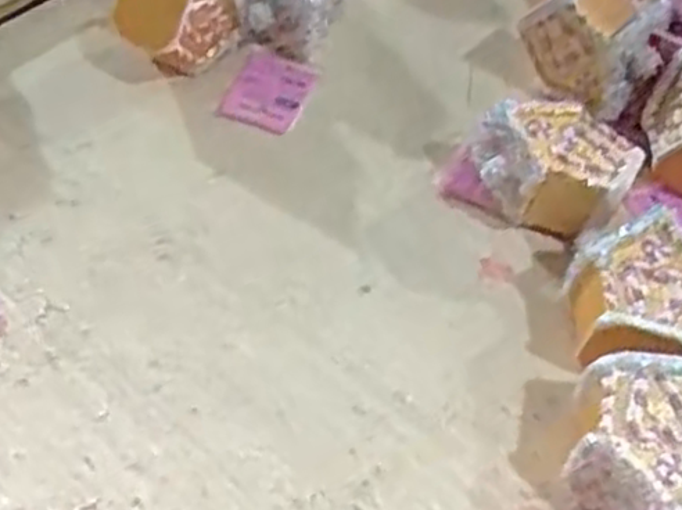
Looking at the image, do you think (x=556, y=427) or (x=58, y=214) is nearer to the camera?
(x=556, y=427)

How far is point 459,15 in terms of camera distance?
0.651 metres

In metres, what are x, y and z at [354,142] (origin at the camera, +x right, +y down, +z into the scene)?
(0.008, -0.067, 0.555)

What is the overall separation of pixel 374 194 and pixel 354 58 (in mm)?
129

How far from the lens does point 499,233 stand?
0.517 meters

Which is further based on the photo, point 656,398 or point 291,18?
point 291,18

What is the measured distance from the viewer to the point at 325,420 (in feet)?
1.414

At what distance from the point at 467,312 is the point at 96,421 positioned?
0.195 meters

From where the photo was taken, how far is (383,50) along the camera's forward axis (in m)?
0.622

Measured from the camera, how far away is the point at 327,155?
0.541m

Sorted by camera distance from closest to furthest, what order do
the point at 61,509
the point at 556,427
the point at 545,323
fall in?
the point at 61,509, the point at 556,427, the point at 545,323

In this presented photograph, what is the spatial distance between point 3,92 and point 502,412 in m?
0.344

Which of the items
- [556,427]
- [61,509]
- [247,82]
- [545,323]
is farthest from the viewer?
[247,82]

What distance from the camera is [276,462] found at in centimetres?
41.4

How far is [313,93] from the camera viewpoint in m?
0.577

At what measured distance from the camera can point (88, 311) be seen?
1.491 feet

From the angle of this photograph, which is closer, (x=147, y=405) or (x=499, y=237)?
(x=147, y=405)

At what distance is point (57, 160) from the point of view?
52.0cm

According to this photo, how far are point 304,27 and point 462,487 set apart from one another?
30.9 centimetres

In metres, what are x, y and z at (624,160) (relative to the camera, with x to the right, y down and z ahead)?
(0.151, -0.050, 0.505)

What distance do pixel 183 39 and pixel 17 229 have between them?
0.153 m

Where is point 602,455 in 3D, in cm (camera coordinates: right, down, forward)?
(10.8, 8.3, 38.9)

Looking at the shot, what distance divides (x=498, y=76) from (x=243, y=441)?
312 millimetres
